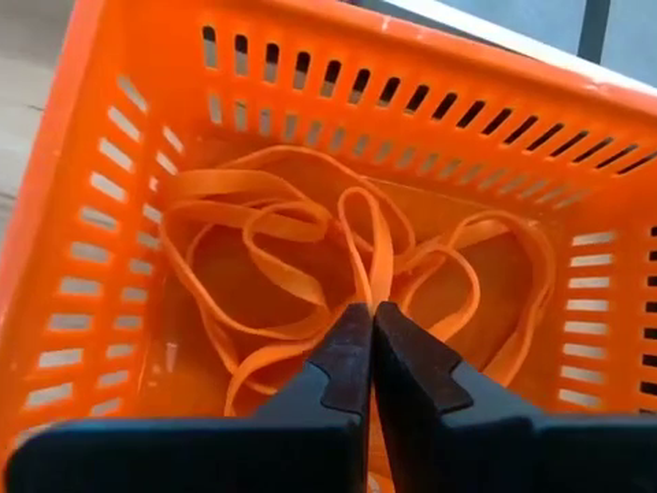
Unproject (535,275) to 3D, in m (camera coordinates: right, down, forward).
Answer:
(0.067, 0.010, 0.143)

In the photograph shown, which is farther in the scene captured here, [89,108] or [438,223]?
[438,223]

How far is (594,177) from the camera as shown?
0.125m

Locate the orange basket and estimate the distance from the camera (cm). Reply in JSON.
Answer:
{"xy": [296, 123], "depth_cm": 12.4}

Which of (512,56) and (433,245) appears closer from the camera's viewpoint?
(512,56)

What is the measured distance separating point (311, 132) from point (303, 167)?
1.2 cm

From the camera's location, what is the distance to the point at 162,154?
12.1 cm

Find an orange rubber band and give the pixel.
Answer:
(364,247)

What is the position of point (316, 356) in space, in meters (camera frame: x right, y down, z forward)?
(-0.002, 0.018, 0.075)

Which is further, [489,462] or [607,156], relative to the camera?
[607,156]

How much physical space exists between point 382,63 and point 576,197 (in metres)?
0.080

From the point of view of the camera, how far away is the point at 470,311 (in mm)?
133

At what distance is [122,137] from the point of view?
3.85 inches

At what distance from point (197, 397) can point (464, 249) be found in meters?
0.093

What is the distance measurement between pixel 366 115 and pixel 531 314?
0.266 ft

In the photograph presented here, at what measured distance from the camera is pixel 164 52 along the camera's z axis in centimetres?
10.0

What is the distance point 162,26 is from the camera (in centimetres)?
9.2

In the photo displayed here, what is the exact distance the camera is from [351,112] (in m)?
0.115

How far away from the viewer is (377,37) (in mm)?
91
